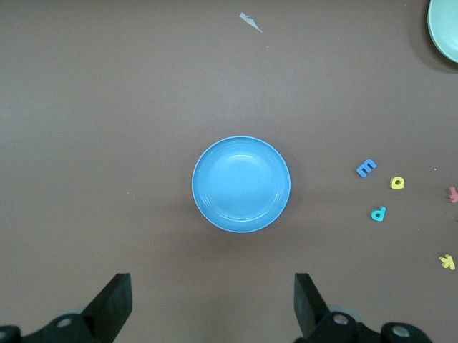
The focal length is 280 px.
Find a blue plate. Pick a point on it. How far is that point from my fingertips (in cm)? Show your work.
Where the fingertips would meet: pixel (213, 279), depth ≈ 16.4 cm
Blue plate: pixel (240, 176), depth ≈ 57.0 cm
Ahead = object depth - fingertip depth = 57.0 - 16.4 = 40.6 cm
Right of the fingertips ≈ 3.0 cm
Down from the fingertips ≈ -5.8 cm
Distance = √(ahead² + right² + down²) = √(40.6² + 3.0² + (-5.8)²) = 41.1 cm
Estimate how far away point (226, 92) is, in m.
0.555
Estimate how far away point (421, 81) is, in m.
0.538
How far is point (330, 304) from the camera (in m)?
0.605
